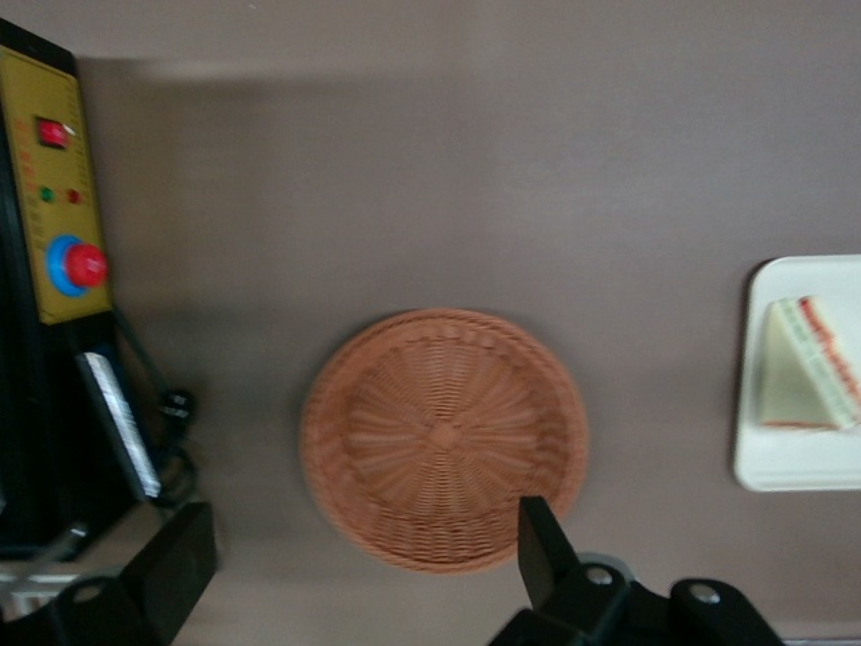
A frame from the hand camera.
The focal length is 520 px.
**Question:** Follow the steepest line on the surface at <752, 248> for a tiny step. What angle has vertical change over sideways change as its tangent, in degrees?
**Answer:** 0

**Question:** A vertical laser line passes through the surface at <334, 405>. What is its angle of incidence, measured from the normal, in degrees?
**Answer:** 56

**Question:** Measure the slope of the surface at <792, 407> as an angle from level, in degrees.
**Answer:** 7

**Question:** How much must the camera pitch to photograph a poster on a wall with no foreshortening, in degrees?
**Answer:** 80

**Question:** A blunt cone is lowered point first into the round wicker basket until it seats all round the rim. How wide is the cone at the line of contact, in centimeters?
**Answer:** 27.4

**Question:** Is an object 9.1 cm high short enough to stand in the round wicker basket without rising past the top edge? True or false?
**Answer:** False

